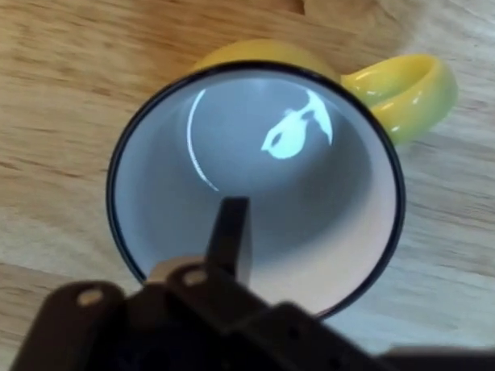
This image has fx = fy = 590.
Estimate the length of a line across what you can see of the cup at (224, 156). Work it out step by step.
True size ≈ 9.0 cm
Endpoints: (120, 136), (404, 191)
Size in the image = √((404 − 120)² + (191 − 136)²) = 289 px
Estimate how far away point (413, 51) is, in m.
0.263
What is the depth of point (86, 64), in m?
0.260
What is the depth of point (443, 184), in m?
0.284
